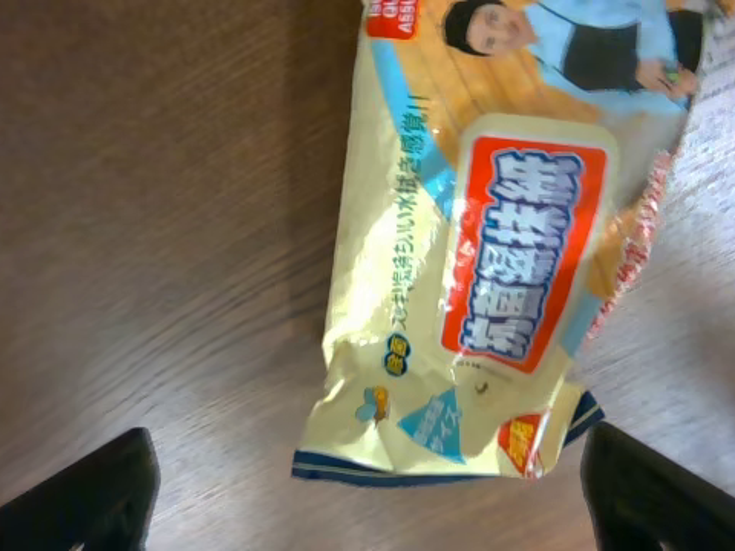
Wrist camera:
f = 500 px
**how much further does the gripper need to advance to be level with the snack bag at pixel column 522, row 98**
95 millimetres.

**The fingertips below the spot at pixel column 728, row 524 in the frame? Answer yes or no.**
No.

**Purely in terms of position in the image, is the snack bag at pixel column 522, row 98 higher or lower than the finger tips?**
Higher.

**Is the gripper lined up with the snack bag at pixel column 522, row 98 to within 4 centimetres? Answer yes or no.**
No.

